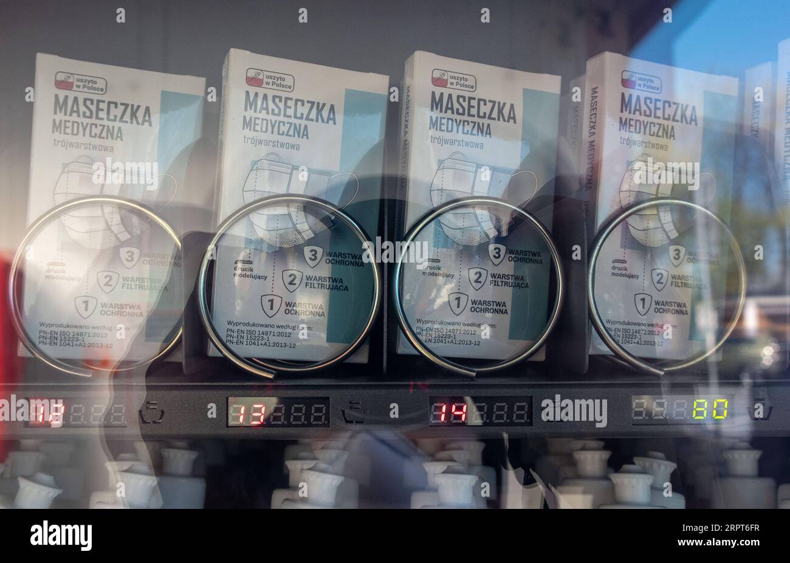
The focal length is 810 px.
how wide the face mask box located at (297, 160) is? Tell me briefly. Best guess: 8.2 cm.
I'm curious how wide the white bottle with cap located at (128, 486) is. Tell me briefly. Best guess: 3.5 cm.
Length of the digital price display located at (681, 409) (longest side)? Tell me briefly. Roughly 5.1 cm.
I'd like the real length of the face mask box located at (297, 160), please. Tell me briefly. Best guess, 15.1 cm.
